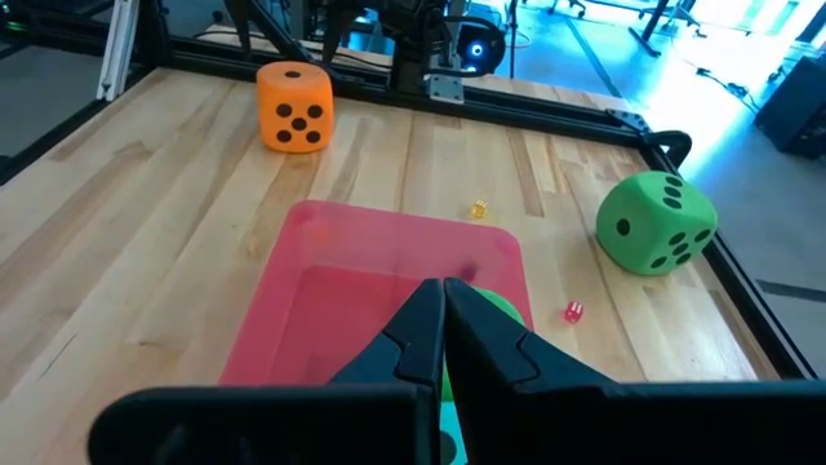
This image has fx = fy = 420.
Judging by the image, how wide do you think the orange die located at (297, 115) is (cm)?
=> 7.9 centimetres.
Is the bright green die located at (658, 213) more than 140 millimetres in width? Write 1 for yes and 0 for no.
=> 0
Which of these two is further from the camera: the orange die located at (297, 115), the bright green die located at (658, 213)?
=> The orange die.
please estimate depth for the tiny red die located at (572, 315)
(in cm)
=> 37.3 centimetres.
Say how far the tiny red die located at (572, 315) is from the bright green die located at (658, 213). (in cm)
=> 12.8 centimetres.
